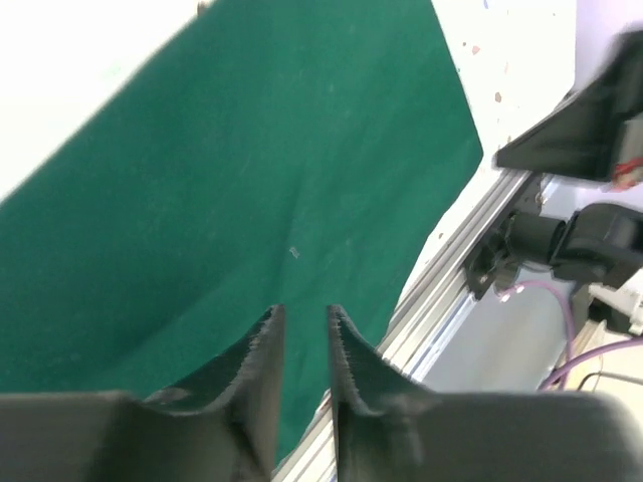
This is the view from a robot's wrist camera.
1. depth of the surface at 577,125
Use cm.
Approximately 27.6 cm.
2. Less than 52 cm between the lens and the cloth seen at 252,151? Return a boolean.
True
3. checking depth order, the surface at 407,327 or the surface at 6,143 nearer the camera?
the surface at 6,143
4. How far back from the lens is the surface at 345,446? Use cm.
Close to 5.0 cm.
